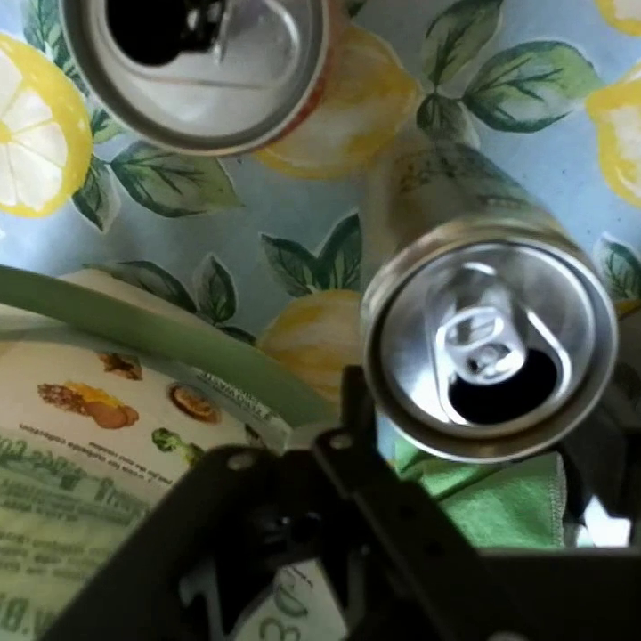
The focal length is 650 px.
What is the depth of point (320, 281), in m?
0.317
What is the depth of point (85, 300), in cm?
23.5
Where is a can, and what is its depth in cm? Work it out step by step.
Position in the image: (490, 335)
Opposite edges: (364, 298), (608, 295)
Size in pixels = √((608 - 364)² + (298 - 295)²) = 244 px
True size ≈ 5.1 cm
Distance = focal length × true size / size in pixels = 650 × 5.1 / 244 = 13.6 cm
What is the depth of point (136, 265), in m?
0.315
